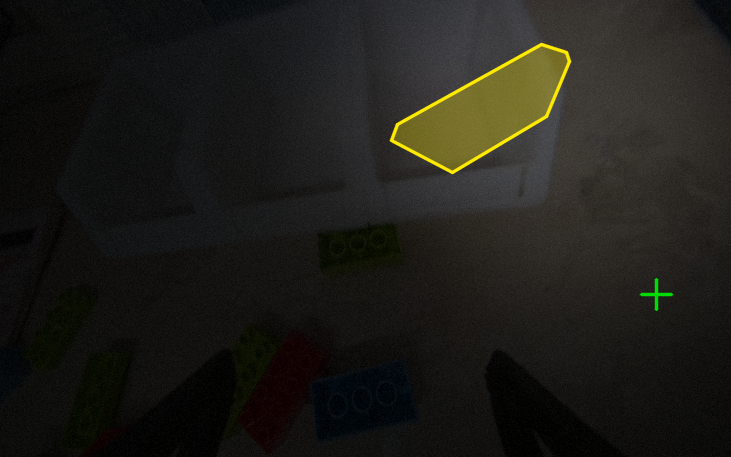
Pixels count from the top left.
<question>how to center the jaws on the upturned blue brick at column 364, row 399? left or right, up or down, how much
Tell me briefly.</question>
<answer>Move the gripper 3 mm to the right and 80 mm down.</answer>
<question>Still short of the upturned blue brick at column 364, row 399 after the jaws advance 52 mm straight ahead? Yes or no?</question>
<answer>No</answer>
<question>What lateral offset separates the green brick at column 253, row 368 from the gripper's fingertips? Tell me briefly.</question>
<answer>Close to 75 mm to the left.</answer>
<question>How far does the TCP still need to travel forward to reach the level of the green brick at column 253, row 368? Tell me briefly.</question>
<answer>60 mm ahead.</answer>
